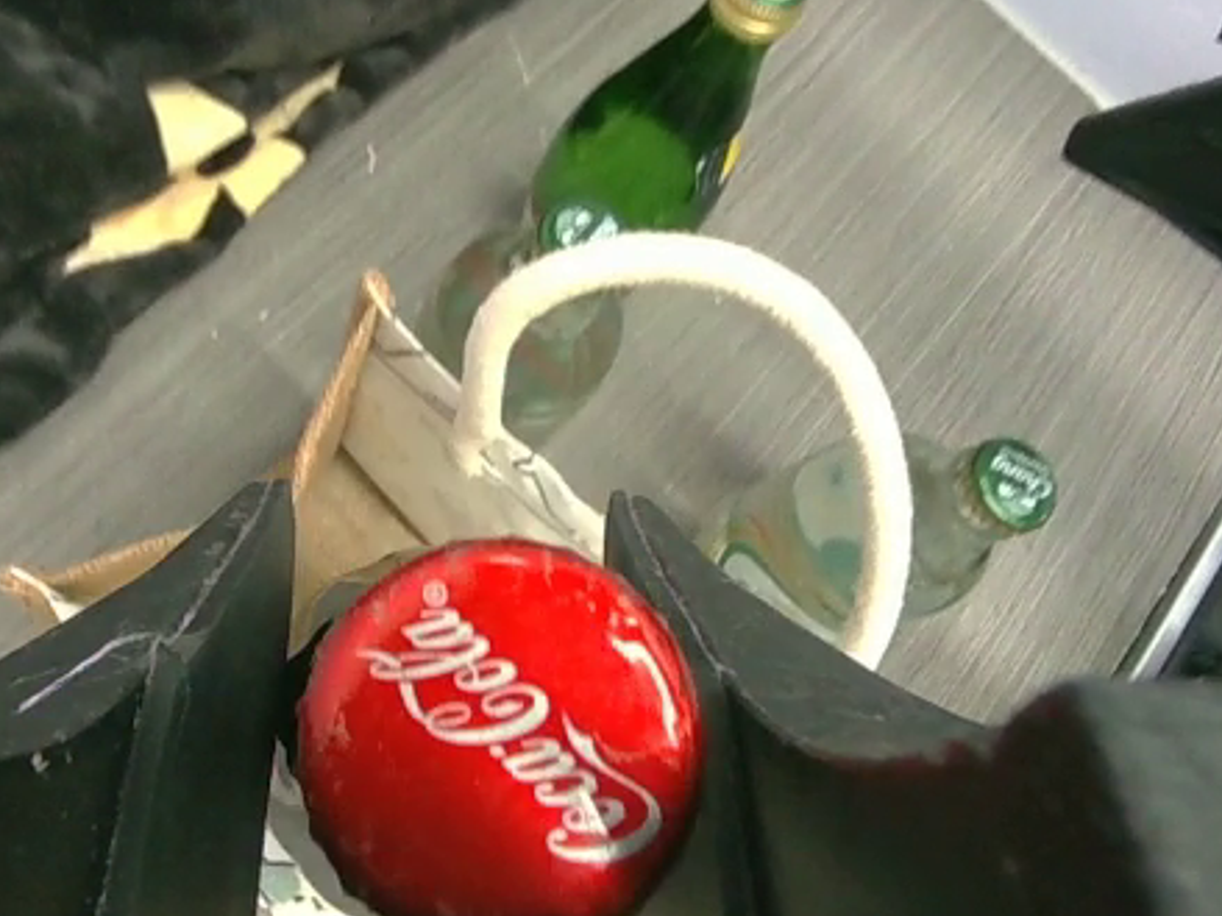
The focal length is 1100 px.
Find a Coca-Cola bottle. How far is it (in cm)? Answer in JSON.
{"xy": [496, 733], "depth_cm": 8.2}
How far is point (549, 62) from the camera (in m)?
0.517
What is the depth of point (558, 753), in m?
0.081
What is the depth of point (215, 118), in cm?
43.0
